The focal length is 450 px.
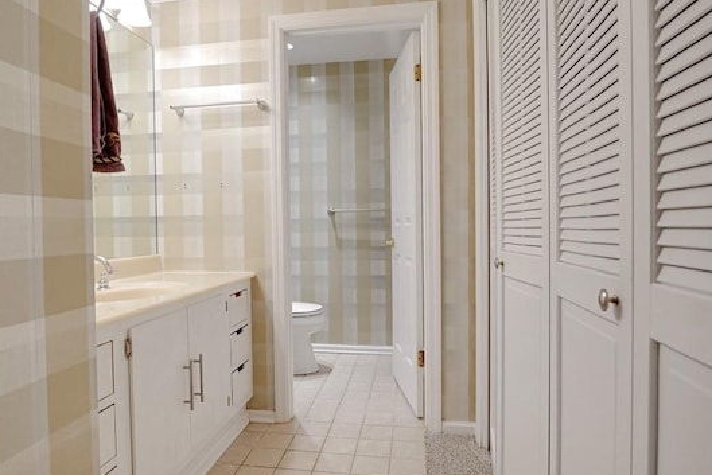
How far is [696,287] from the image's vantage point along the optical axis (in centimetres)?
57

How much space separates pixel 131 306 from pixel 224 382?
765 millimetres

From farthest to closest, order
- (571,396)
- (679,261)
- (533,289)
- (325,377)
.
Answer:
1. (325,377)
2. (533,289)
3. (571,396)
4. (679,261)

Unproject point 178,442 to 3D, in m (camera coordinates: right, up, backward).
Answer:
(-0.66, -0.75, -1.64)

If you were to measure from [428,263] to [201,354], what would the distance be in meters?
1.17

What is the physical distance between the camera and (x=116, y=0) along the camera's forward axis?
2094 millimetres

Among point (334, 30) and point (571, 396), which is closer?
point (571, 396)

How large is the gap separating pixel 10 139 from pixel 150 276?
7.24 ft

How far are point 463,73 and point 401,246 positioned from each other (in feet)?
3.39

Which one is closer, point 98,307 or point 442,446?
point 98,307

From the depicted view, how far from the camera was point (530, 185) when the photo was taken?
1277mm

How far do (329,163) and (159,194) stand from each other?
5.23 feet

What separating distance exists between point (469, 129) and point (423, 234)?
0.57 meters

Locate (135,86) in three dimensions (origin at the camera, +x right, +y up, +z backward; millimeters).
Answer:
(-1155, 787, -2336)

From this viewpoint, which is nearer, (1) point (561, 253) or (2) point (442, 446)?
(1) point (561, 253)

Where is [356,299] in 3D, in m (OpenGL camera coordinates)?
(0.00, -0.52, -3.80)

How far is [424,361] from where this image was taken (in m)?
2.43

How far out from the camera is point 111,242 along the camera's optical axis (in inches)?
85.0

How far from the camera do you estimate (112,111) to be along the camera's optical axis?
1.88 metres

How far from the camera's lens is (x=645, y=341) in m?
0.69

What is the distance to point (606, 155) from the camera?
2.69 ft

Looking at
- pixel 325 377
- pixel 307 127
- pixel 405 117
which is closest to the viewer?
pixel 405 117

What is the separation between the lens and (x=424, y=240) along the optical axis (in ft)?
7.72
